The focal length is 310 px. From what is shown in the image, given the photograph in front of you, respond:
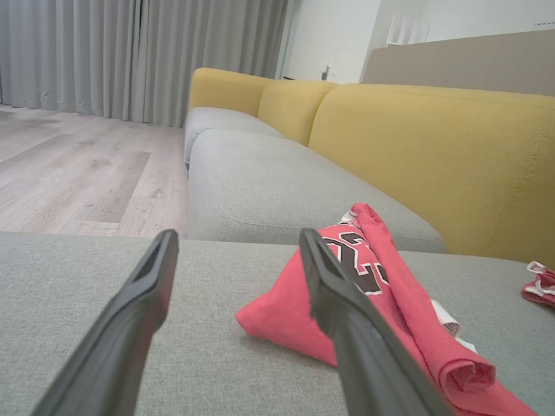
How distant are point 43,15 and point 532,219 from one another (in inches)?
153.81

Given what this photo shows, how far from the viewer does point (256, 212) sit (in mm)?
625

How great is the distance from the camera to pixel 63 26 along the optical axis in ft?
9.11

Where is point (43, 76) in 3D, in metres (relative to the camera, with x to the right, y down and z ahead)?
(-2.375, -1.354, 2.862)

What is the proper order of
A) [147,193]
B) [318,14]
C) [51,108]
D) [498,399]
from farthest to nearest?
[51,108] → [318,14] → [147,193] → [498,399]

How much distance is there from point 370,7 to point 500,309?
192.7cm

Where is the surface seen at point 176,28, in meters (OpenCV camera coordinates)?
(-1.029, -1.845, 3.089)

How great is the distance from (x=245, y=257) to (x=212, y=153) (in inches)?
28.22

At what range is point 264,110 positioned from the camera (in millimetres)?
2545

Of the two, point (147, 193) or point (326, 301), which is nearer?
point (326, 301)

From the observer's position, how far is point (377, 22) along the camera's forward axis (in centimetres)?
177.4

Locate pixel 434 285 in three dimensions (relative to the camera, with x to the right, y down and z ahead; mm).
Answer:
(197, 99, 416)

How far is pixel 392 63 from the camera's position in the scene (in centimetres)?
164.9

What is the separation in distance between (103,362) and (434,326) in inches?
9.68

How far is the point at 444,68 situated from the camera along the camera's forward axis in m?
1.33

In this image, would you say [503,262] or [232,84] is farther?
[232,84]

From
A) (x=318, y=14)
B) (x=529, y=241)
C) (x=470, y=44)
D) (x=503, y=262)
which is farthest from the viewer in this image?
(x=318, y=14)

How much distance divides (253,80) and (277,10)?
3.942 ft

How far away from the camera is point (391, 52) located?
1658 mm

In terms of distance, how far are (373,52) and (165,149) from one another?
1.57m

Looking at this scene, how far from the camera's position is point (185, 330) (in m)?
0.24

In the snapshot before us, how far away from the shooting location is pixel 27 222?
0.99 metres

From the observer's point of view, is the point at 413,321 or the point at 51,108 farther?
the point at 51,108
